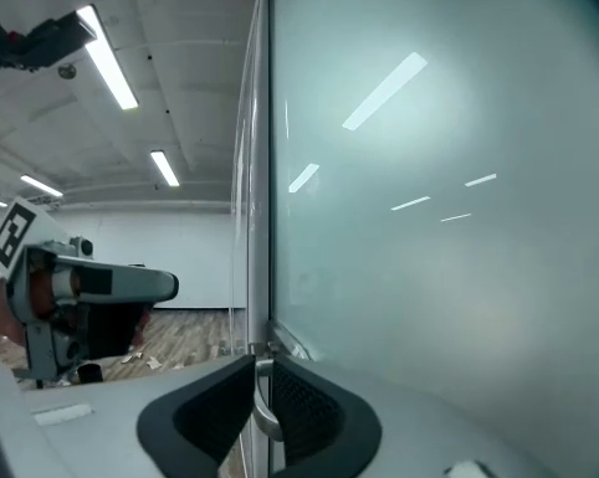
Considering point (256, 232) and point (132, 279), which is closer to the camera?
point (132, 279)

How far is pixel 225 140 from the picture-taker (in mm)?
3524

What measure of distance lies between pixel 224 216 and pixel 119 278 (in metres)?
4.737

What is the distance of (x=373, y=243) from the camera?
0.480 ft

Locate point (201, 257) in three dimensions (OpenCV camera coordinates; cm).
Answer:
(-226.2, 40.3, 396.8)

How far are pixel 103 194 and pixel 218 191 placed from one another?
2964 mm

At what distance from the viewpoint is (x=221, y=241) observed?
14.093 ft

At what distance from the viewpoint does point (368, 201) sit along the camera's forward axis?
15.4 centimetres

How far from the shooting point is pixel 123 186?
3.345 metres

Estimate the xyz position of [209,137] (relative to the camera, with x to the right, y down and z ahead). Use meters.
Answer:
(-1.728, -2.119, 3.326)

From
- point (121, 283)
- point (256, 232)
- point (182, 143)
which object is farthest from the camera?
point (182, 143)

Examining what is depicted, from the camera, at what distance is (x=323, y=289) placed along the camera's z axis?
20.1 cm

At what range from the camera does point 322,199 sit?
21.9cm

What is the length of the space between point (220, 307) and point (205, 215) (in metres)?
2.281

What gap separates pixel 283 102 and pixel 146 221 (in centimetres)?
475.2

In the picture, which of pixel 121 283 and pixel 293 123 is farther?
pixel 293 123

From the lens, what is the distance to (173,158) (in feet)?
11.674

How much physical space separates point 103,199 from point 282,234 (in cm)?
547.3

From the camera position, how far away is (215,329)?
2.536m

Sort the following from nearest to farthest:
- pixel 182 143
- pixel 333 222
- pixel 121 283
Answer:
pixel 121 283 → pixel 333 222 → pixel 182 143

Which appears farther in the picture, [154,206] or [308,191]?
[154,206]

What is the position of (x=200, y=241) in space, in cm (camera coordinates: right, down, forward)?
(-232.5, 1.9, 404.9)

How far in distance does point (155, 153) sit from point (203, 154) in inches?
60.77
